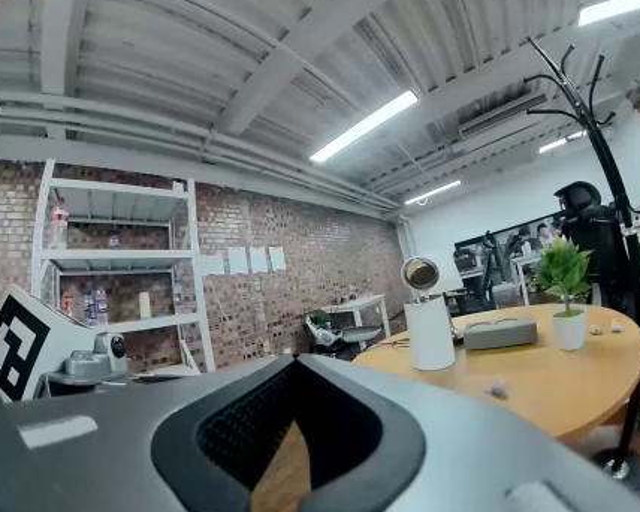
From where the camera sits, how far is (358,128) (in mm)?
1887

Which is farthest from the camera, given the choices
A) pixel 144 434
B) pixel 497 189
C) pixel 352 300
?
pixel 497 189

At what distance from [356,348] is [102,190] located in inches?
115.05

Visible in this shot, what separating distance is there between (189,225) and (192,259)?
243 mm

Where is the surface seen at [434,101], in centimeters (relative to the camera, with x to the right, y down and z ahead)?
(136.9, -178.1, 219.8)

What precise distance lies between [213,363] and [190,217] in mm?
991

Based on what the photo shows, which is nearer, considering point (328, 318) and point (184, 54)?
point (184, 54)

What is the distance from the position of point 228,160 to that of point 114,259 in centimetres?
161.3

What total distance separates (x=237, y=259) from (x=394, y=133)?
2424 mm

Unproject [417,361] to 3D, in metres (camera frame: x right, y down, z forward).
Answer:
(0.318, 0.340, 0.676)

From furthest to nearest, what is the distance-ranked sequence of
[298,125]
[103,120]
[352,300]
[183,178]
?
[352,300], [298,125], [183,178], [103,120]

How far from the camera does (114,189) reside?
3.506 ft

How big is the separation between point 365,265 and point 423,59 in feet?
11.052

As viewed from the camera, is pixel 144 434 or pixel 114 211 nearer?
pixel 144 434

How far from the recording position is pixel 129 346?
1.369m

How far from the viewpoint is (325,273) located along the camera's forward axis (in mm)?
3392

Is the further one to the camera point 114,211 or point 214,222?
point 214,222

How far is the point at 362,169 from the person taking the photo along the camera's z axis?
13.057 feet

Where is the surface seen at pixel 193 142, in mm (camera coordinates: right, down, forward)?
(-1191, -1074, 1821)

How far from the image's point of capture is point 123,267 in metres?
1.411

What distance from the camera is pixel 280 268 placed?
9.079 feet

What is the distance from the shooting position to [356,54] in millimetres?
1643

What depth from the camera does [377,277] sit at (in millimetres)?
4577
